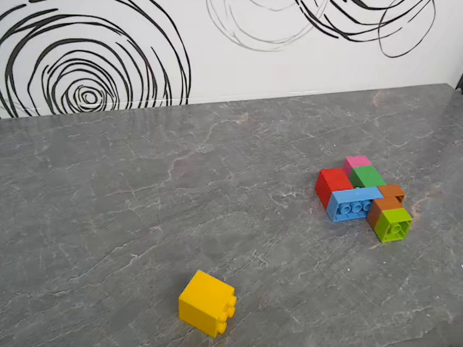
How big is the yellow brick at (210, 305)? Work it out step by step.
True span ~ 4.6 cm
Edge pixels: (183, 290), (231, 317)
Apparent span = sqrt((231 - 183)**2 + (317 - 290)**2) = 55 px
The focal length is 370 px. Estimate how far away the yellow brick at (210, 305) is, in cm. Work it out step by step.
Distance = focal length * true span / apparent span = 370 * 4.6 / 55 = 30.9 cm
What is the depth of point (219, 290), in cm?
32.8
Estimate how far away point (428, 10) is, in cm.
69.0
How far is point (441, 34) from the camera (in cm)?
73.4
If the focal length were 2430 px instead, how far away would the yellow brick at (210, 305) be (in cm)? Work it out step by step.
Distance = focal length * true span / apparent span = 2430 * 4.6 / 55 = 203.2 cm
